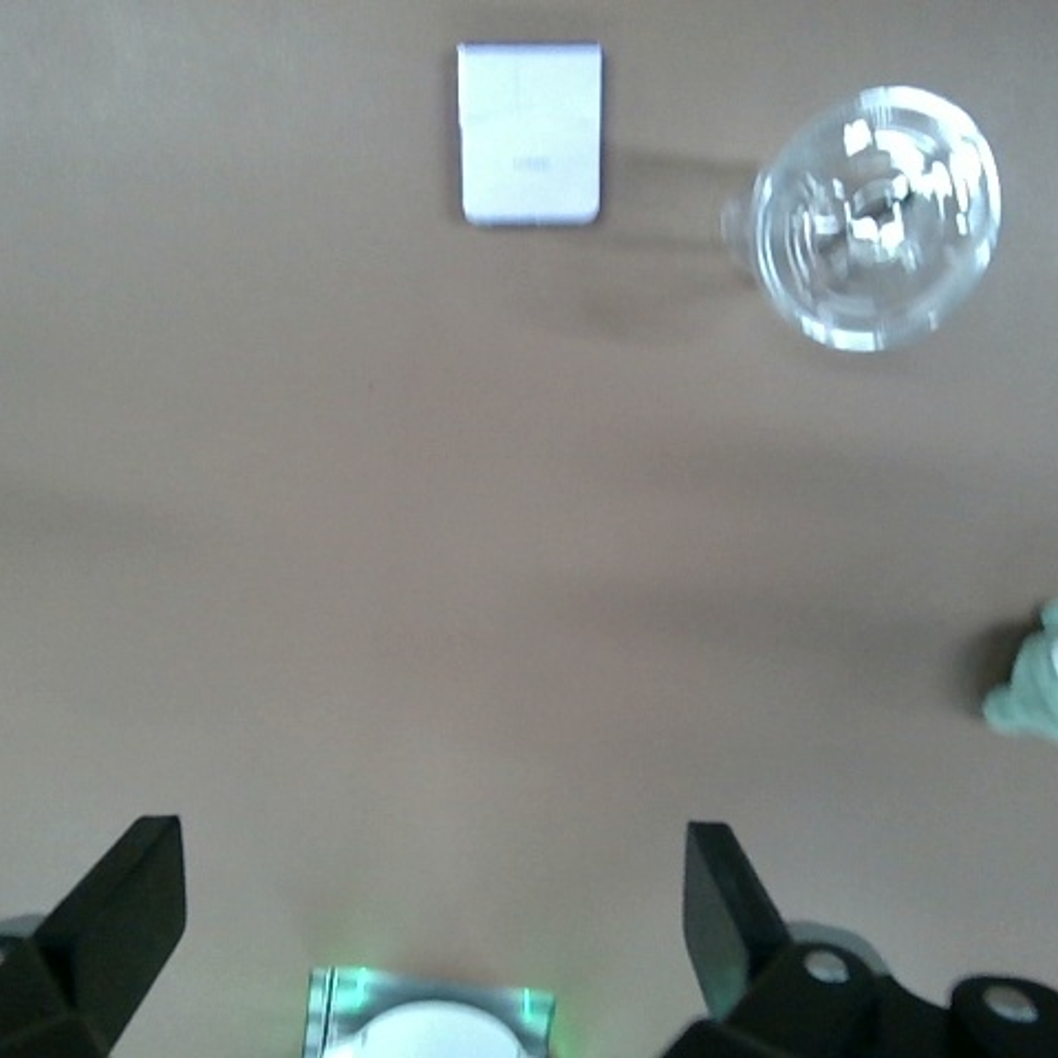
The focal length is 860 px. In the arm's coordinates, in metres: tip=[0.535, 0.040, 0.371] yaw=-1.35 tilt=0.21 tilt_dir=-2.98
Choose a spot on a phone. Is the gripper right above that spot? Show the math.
Phone: pixel (532, 133)
Spot straight below the gripper: (482, 434)
Offset right in the picture ≈ 0.030 m
Offset up in the picture ≈ 0.167 m
Picture right, in the arm's axes = (cos(yaw), sin(yaw)) = (cos(-1.35), sin(-1.35)) = (0.219, -0.976)
Picture up, in the arm's axes = (-sin(yaw), cos(yaw)) = (0.976, 0.219)
Move = offset right × picture right + offset up × picture up = 0.030 × (0.219, -0.976) + 0.167 × (0.976, 0.219) = (0.170, 0.007) m
New position = tip + move = (0.535, 0.040) + (0.170, 0.007) = (0.705, 0.047) m
Distance to move = √(0.170² + 0.007²) = 0.170 m
Lined up (within 0.02 m)? 0.170 ≥ 0.02, so no
